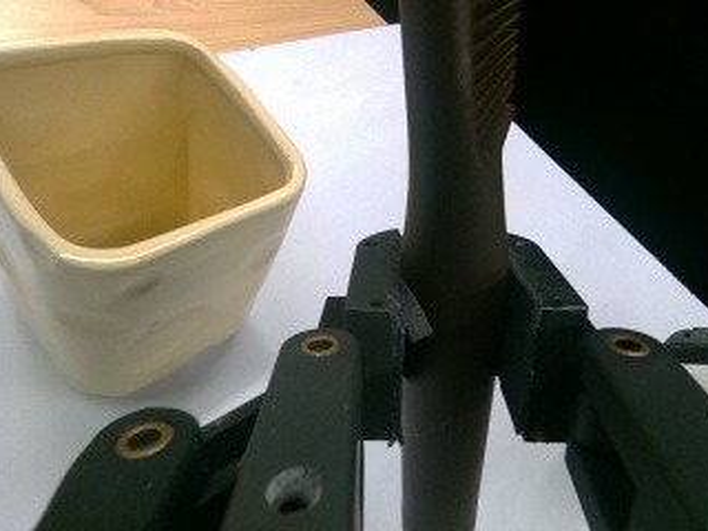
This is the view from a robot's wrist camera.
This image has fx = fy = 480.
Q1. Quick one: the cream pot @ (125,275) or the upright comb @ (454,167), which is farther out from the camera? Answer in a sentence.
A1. That would be the cream pot.

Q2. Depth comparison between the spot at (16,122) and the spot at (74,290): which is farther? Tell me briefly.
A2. Probably the spot at (16,122).

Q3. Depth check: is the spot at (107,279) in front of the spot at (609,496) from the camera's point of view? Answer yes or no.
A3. No.

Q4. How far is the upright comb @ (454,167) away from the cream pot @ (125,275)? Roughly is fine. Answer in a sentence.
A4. The distance is about 9 centimetres.

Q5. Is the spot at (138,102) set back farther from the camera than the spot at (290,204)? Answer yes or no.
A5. Yes.

